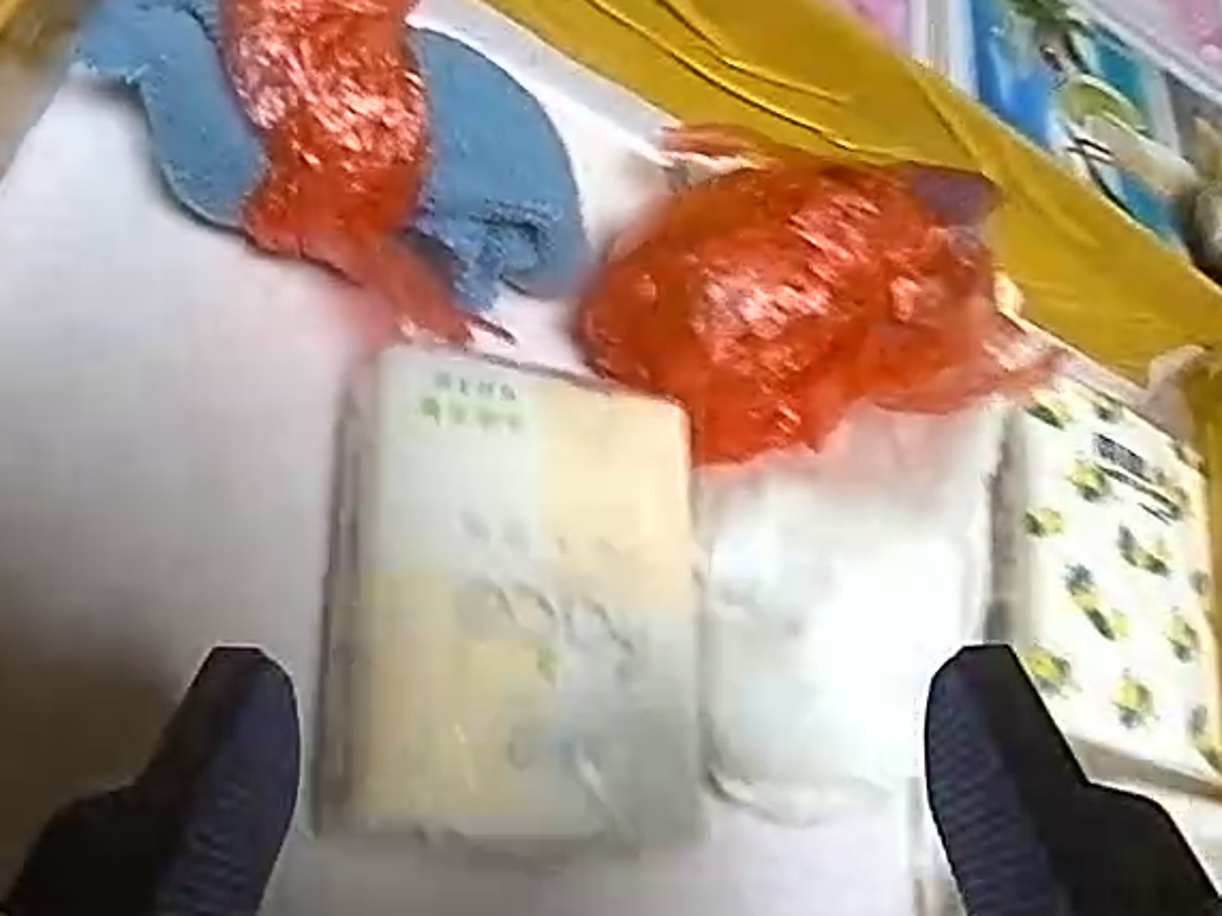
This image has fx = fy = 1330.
If the cream tissue pack located at [503, 617] slid into the patterned tissue pack located at [1111, 596], which way would the patterned tissue pack located at [1111, 596] get knocked from the camera's view, left or right?
right

If the red bag located at [801, 319] gets towed away from the middle of the image, which side goes first, left or right?
right

Counting sideways only, which of the cream tissue pack located at [503, 617] or the patterned tissue pack located at [1111, 596] sits farther from the right side of the frame?
the cream tissue pack

